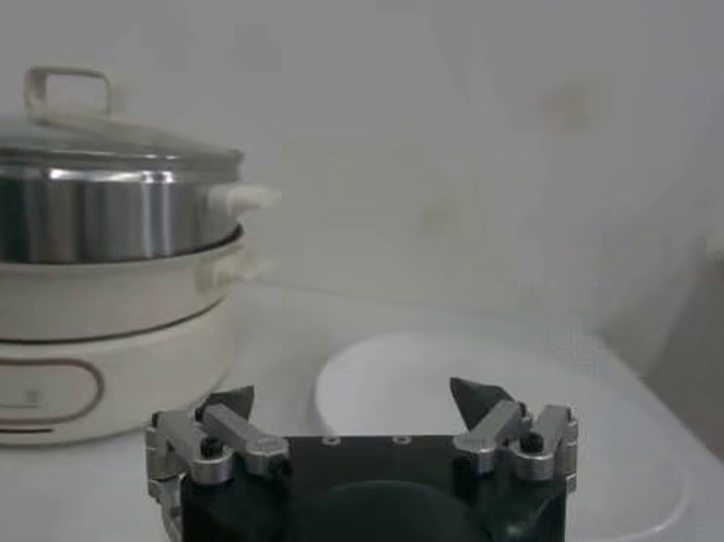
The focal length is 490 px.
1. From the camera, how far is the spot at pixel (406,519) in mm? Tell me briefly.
Around 124 mm.
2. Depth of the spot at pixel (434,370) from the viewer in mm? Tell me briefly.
The camera is 542 mm from the spot at pixel (434,370).
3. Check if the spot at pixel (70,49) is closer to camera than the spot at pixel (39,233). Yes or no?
no
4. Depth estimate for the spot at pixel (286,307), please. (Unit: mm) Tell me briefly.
702 mm from the camera.
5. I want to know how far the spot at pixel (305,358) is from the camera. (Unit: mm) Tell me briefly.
It's about 554 mm away.
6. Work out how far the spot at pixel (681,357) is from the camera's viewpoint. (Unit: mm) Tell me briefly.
764 mm.
